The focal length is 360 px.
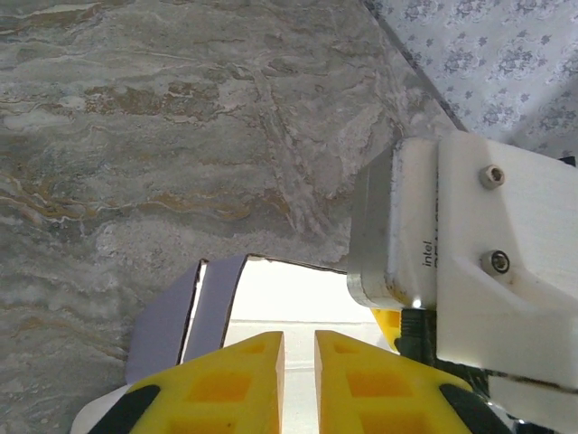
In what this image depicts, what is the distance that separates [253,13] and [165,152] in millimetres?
235

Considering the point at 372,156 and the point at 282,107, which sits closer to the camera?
the point at 282,107

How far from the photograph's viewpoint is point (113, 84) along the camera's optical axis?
294mm

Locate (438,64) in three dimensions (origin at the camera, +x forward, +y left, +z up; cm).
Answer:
(63.3, -26.1, 27.5)

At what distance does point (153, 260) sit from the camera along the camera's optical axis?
26.0 centimetres

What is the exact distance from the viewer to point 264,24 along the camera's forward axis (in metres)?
0.424

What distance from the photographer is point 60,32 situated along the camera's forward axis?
0.941 feet

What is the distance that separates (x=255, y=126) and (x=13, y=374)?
0.269m

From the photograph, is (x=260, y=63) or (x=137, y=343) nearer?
(x=137, y=343)

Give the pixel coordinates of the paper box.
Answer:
[289, 294]

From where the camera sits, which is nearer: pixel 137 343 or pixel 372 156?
pixel 137 343

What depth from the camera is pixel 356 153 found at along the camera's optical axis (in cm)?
42.4

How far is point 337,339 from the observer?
0.270 ft

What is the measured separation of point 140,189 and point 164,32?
173mm

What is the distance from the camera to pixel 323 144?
40.1cm

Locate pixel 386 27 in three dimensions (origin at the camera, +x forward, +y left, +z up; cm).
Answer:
(65.0, -17.3, 35.1)

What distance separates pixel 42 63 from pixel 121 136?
3.07 inches

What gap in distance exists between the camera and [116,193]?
0.264 meters
